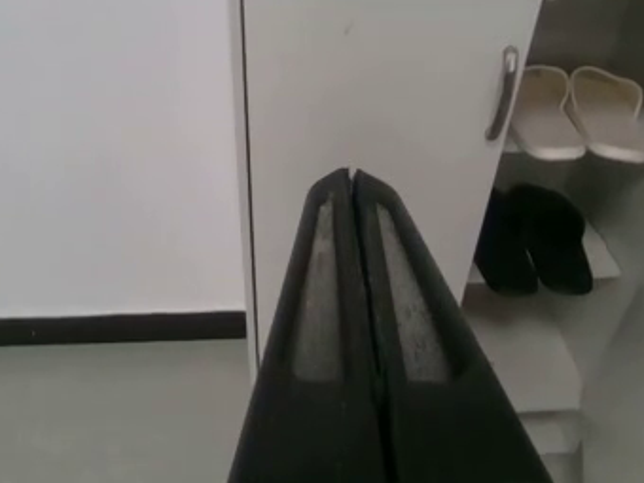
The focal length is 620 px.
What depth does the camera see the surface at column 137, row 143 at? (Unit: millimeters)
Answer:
868 mm
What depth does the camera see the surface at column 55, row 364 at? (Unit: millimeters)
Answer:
1108 mm
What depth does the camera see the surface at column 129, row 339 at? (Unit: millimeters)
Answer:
1141 mm
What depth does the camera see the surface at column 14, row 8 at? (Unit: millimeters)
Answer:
724 mm
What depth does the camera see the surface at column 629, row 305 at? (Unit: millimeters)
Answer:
842 mm
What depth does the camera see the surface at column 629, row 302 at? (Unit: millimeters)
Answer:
840 mm
